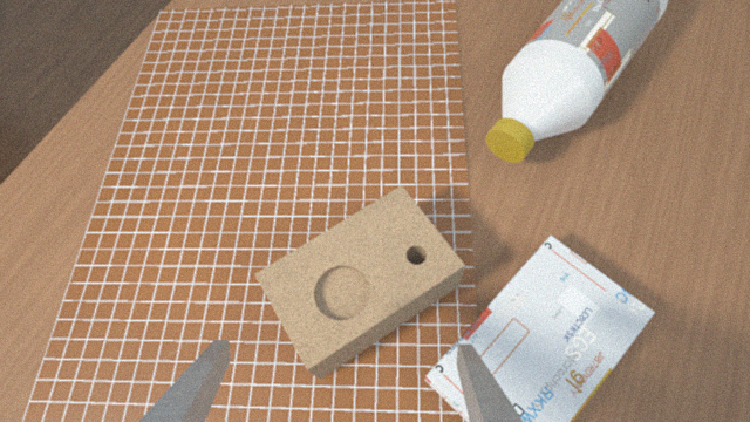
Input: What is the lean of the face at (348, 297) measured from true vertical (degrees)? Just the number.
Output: 90
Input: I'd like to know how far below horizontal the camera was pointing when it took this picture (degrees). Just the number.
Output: 63
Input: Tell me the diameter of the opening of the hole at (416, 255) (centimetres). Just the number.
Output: 1.3
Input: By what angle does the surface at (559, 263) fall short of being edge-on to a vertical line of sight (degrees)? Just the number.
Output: 90
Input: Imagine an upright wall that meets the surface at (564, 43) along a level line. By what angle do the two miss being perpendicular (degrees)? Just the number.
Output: 7
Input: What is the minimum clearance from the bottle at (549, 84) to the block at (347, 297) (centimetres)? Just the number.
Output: 7.3
